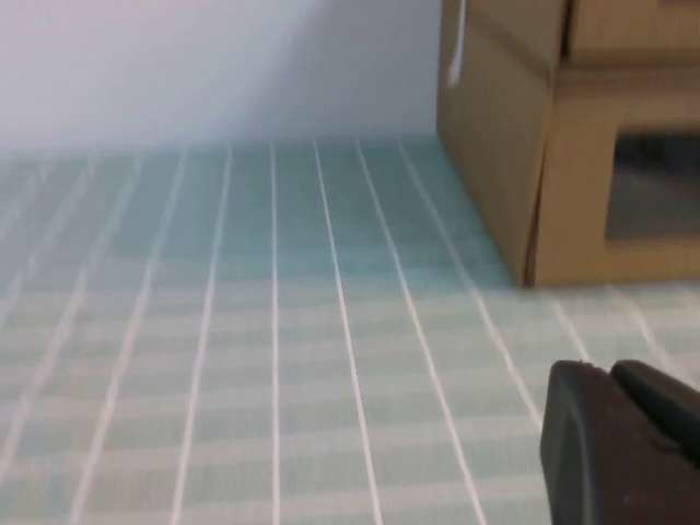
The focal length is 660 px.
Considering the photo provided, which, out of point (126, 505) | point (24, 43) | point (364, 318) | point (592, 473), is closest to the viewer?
point (592, 473)

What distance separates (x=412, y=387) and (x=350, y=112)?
409 millimetres

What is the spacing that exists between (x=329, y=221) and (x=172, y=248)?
0.122 meters

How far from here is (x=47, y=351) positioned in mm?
395

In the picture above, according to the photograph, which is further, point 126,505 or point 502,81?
point 502,81

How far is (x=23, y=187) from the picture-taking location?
612mm

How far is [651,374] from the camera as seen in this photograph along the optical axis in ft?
0.356

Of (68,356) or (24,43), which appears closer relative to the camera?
(68,356)

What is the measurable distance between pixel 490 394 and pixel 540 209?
119mm

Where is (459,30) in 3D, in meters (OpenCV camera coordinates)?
(0.089, -0.199, 0.556)

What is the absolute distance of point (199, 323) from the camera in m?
0.411

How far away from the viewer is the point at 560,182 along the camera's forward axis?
392 mm

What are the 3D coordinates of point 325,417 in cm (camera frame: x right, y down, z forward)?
(-1.4, 7.5, 33.6)

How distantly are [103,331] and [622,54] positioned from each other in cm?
33.8

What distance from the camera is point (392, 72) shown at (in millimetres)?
680

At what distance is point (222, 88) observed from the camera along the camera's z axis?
2.203 ft

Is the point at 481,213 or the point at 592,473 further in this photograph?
the point at 481,213

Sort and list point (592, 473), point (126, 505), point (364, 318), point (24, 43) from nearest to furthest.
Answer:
point (592, 473) < point (126, 505) < point (364, 318) < point (24, 43)

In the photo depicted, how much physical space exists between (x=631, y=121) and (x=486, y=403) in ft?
0.590

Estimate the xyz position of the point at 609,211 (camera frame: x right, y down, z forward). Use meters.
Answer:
(0.163, -0.037, 0.425)

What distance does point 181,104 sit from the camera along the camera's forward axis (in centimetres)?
67.2

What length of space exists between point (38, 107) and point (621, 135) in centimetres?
54.5

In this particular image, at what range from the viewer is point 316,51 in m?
0.666
